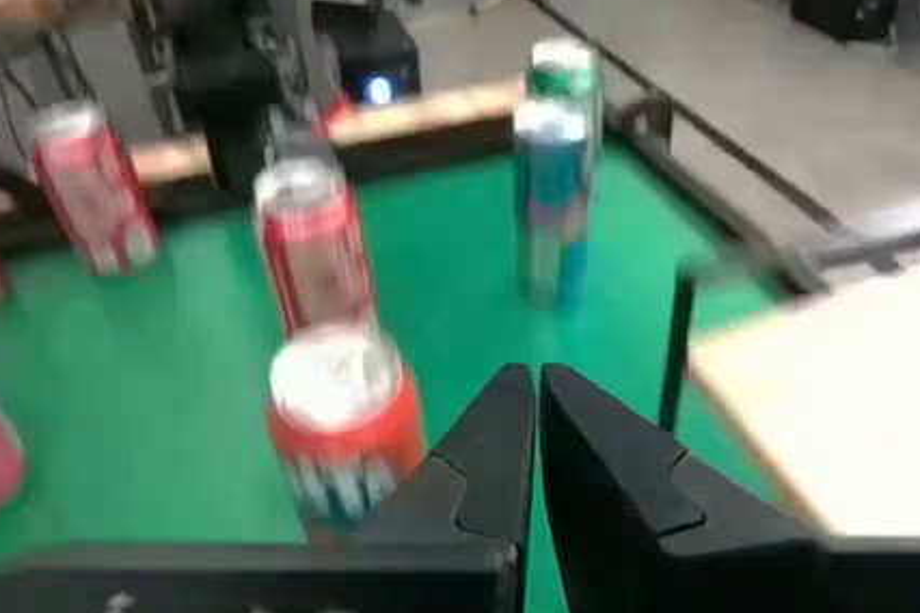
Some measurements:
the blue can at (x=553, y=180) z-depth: 45.0 cm
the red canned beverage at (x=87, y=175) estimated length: 13.7 cm
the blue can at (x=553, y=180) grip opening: 4.8 cm
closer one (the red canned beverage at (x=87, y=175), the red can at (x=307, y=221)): The red can
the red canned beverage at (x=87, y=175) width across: 6.2 cm
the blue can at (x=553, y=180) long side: 14.3 cm
